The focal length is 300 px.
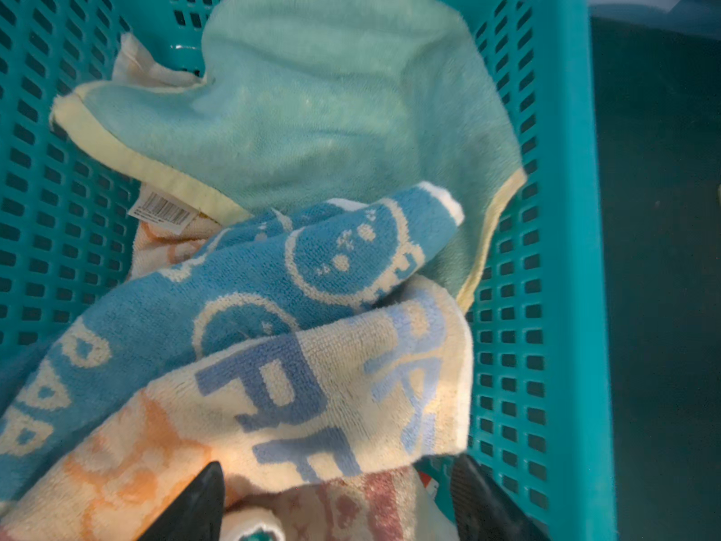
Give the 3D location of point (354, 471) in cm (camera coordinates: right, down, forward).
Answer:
(-0.3, 7.5, 11.5)

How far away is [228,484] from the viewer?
0.113 metres

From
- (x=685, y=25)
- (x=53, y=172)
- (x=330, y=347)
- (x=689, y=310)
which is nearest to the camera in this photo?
(x=330, y=347)

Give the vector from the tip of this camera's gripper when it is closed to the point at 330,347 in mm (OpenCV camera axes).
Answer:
(-3, -31, 22)

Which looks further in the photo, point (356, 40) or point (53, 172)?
point (356, 40)

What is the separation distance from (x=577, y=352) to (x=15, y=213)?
238 mm

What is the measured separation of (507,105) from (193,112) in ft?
0.521

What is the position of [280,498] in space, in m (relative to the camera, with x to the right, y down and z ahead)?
(-0.037, 0.100, 0.131)

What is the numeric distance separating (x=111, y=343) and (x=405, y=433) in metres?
0.124

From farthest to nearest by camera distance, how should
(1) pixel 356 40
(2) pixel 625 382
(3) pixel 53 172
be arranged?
(2) pixel 625 382 → (1) pixel 356 40 → (3) pixel 53 172

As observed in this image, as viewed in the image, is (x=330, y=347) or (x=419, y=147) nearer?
(x=330, y=347)

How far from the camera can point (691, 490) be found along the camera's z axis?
0.776 ft

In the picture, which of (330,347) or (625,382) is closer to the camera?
(330,347)

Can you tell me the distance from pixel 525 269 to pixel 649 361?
19.6 cm

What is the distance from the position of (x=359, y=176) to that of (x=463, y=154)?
5.5 cm

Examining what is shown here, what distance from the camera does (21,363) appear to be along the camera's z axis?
0.110m

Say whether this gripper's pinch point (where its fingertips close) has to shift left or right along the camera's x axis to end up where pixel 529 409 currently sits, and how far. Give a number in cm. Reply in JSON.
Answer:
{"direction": "right", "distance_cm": 8.1}

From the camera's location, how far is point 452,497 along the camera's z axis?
0.083 meters

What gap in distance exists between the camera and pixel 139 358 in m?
0.116

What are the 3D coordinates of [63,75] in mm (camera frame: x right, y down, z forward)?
(-144, -88, 142)

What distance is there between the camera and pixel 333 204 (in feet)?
0.496

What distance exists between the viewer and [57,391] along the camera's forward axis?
0.103 metres

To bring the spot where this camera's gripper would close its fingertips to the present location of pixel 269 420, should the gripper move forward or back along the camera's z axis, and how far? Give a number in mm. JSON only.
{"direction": "forward", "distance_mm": 19}

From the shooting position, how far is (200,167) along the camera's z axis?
0.159 metres

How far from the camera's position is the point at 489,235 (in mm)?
146

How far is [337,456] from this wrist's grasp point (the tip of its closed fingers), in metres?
0.026

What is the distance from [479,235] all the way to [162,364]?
15.1cm
